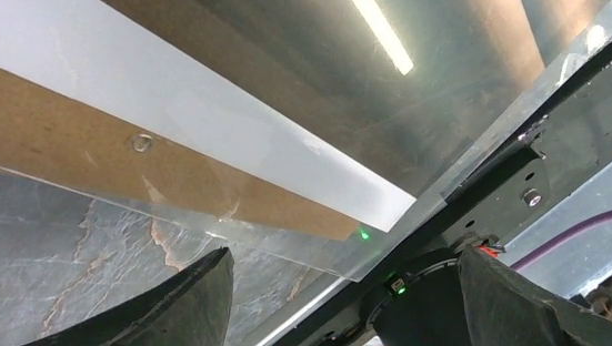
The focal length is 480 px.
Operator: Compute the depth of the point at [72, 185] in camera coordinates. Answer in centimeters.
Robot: 9.8 centimeters
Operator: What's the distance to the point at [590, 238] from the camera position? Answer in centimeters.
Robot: 44.3 centimeters
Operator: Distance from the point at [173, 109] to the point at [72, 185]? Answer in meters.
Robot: 0.024 meters
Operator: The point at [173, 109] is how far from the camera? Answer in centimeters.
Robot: 9.8 centimeters
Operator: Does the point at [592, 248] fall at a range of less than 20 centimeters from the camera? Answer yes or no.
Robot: no
